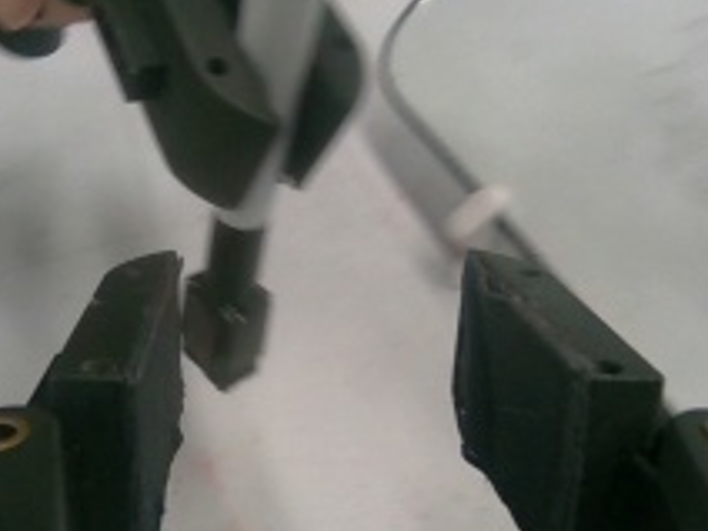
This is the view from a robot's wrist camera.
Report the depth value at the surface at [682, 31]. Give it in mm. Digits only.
233
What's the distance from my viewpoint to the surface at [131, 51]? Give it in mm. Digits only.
122
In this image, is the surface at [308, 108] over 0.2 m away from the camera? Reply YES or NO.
NO
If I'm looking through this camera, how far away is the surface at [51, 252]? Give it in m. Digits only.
0.298
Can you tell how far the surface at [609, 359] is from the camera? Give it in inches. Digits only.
3.1
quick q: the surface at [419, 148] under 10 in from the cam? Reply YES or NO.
NO
